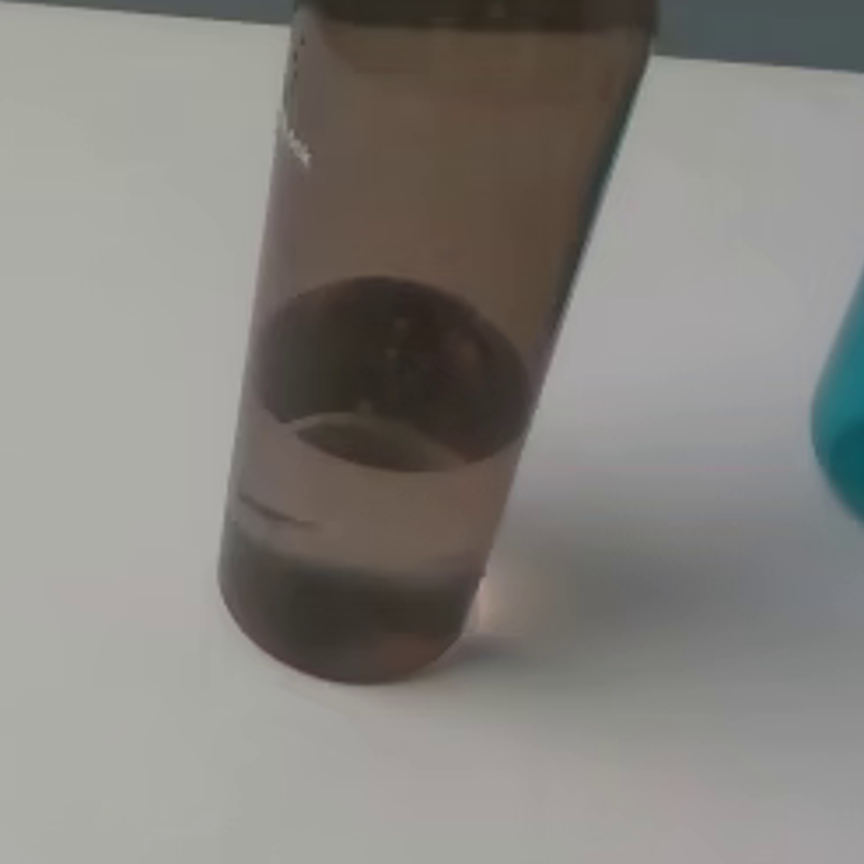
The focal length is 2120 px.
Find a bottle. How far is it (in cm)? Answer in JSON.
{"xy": [466, 36], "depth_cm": 37.1}
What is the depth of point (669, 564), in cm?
52.8
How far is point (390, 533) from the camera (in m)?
0.457
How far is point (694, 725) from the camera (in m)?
0.496
